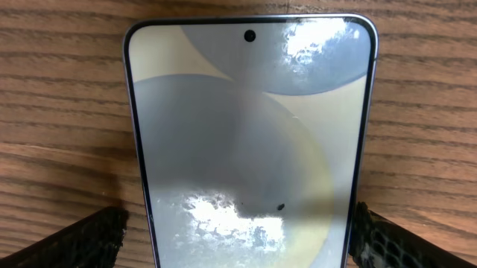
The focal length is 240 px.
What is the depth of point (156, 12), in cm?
7.3
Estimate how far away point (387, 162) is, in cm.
9.0
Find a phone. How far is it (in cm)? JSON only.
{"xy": [249, 134], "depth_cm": 7.8}
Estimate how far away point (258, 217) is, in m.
0.089
